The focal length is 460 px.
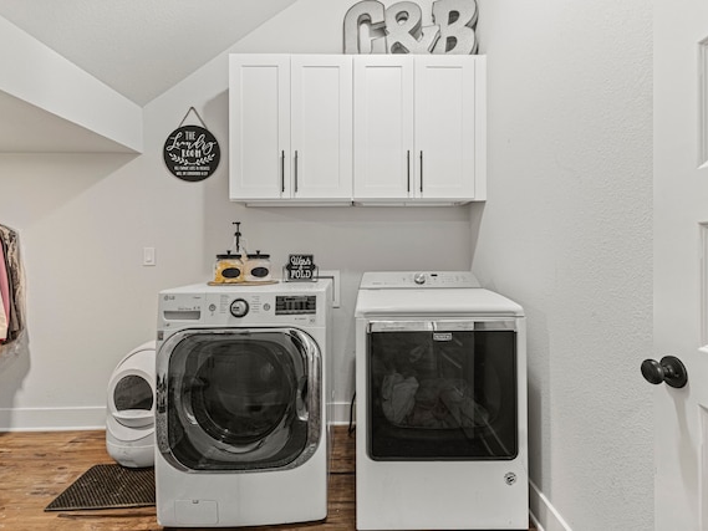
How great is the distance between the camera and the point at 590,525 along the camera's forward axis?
4.68 feet

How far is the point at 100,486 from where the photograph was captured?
211 cm

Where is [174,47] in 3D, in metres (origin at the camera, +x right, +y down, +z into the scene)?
(-0.97, -1.17, 2.49)

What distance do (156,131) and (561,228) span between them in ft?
7.80

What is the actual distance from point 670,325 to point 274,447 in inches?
57.1

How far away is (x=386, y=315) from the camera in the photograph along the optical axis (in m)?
1.76

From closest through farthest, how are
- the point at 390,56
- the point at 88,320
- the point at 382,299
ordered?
the point at 382,299
the point at 390,56
the point at 88,320

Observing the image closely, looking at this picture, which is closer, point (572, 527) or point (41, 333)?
point (572, 527)

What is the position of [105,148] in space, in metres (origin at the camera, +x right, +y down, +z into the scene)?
(-1.44, -0.68, 2.67)

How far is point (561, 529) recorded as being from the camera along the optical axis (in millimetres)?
1608

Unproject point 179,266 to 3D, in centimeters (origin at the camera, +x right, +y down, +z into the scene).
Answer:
(-107, 1, 283)

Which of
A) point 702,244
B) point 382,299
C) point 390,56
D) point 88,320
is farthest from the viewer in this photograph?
point 88,320

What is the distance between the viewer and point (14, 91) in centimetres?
179

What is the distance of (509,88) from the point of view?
209 cm

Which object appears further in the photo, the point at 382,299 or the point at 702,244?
the point at 382,299

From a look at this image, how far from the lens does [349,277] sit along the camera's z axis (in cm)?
283

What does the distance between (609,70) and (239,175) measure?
1727 mm

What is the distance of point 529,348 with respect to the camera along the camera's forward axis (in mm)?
1924

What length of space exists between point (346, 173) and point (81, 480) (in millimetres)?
1958

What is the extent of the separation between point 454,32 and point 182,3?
143 centimetres

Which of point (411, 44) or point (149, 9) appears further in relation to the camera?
point (411, 44)

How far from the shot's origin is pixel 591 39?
1.37 m

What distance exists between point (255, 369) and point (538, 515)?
4.11 ft
